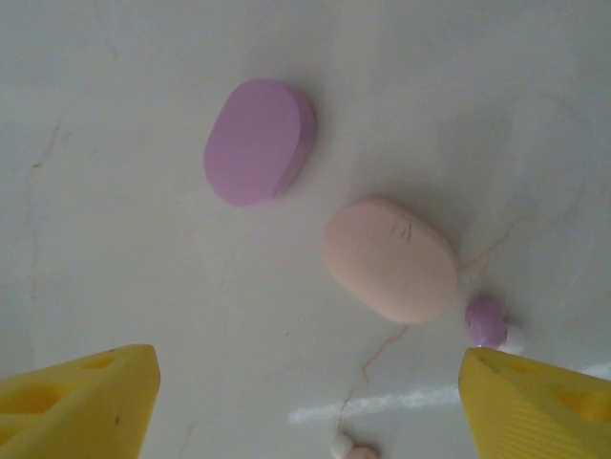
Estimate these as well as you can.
How must the purple case at <260, 142> translate in the camera frame (left/right, up/down, forward/back) to arrive where the purple earbud at <486, 322> is?
right 97 millimeters, down 77 millimeters, back 2 millimeters

From the peach case at <390, 259> to the purple earbud at <486, 322>: what is the 3D move in camera-relative left/right, up/down and forward/back?
right 43 millimeters, down 28 millimeters, forward 9 millimeters

Given a 63 millimeters finger opening, is the purple case at <260, 142> narrow enough? Yes or no?
yes

